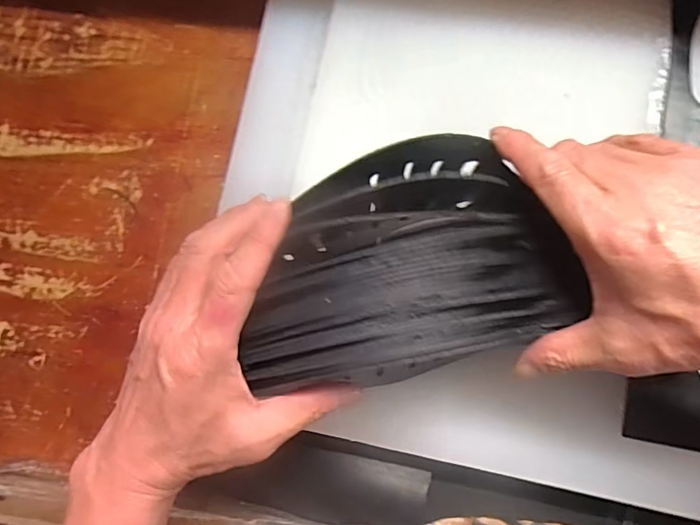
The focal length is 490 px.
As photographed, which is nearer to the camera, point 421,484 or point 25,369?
point 421,484

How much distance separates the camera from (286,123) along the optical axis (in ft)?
1.190

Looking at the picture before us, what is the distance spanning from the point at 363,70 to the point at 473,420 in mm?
259

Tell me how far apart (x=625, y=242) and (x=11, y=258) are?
428 mm

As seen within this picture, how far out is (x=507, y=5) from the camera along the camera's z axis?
370 mm

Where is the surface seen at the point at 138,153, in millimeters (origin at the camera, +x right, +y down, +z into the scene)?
(-170, -87, 405)

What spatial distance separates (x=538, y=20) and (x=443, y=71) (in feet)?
0.267

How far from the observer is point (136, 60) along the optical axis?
0.419 metres

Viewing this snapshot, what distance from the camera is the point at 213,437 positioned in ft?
0.822

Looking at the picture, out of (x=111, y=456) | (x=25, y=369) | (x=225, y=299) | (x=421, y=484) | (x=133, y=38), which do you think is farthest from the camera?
(x=133, y=38)

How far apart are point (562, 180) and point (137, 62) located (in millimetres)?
358

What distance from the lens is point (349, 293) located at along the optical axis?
24.1 cm

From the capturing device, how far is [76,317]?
15.30 inches

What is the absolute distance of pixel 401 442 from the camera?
0.326 metres

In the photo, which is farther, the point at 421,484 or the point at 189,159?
the point at 189,159

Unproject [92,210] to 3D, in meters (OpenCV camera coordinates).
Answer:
(-0.205, -0.041, 0.399)

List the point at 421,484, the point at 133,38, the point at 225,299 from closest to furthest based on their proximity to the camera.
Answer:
the point at 225,299, the point at 421,484, the point at 133,38

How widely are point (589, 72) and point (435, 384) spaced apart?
250mm

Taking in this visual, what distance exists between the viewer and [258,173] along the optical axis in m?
0.356

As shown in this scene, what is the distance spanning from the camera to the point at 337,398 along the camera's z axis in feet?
0.876

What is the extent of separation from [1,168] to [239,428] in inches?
12.49

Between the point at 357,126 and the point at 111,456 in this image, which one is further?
the point at 357,126

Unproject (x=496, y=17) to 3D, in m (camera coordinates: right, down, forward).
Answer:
(0.109, -0.182, 0.370)
